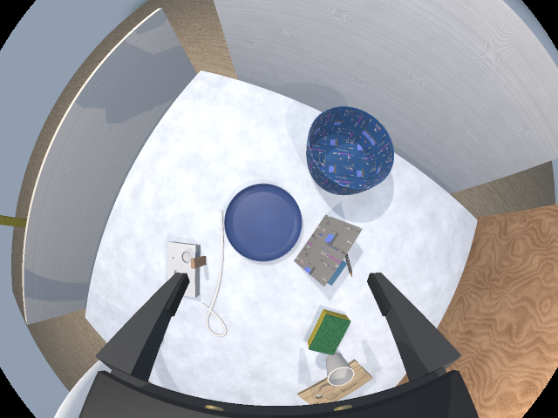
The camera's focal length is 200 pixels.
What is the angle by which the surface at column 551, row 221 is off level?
90 deg.
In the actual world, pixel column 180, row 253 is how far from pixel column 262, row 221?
22 cm.
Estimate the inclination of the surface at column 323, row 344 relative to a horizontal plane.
0 deg.
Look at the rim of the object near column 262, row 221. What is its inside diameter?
18 cm.
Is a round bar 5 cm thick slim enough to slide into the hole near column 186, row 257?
Nope.
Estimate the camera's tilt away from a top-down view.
7 deg.
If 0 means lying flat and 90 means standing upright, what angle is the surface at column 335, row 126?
82 deg.
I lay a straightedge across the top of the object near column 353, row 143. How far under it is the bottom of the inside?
11 cm.
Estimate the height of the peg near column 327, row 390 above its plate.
1 cm.
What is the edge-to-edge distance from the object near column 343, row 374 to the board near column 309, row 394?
2 cm.
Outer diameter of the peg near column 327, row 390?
4 cm.
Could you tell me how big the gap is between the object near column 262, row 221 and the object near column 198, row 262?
8 cm.
